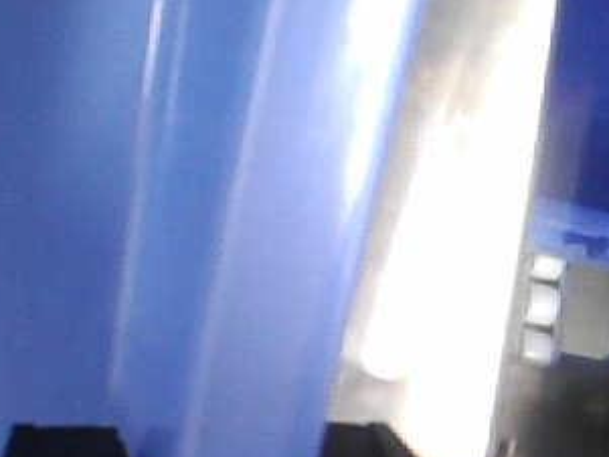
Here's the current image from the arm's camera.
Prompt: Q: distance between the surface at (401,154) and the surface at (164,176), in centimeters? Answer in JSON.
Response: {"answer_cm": 7}

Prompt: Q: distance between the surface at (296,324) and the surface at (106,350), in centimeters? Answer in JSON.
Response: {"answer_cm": 9}

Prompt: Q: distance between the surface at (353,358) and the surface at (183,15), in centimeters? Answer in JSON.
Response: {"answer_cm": 9}

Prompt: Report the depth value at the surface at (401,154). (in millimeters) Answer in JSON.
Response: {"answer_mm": 223}

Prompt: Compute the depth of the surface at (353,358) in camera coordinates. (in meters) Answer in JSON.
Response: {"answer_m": 0.22}

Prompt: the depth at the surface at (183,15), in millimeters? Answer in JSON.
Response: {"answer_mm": 162}

